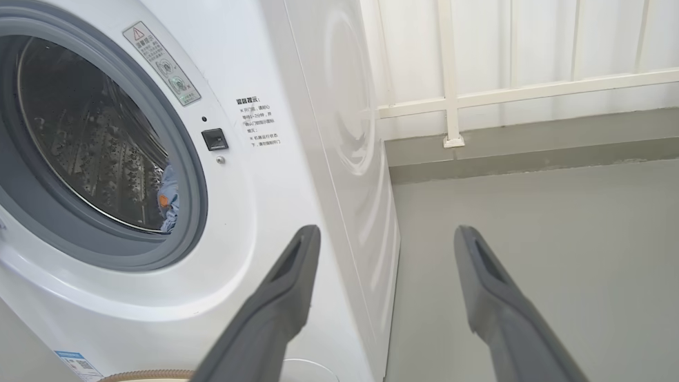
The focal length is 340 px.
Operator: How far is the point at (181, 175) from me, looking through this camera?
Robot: Approx. 15 inches.
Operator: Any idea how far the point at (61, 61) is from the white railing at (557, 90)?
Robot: Approx. 44 inches.
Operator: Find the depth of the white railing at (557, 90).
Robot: Approx. 35 inches.
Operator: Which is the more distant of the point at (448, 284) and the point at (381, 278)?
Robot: The point at (448, 284).
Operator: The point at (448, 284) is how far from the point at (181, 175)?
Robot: Approx. 21 inches.
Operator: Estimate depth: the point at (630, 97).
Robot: Approx. 37 inches.
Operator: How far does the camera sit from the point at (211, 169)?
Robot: Approx. 14 inches.
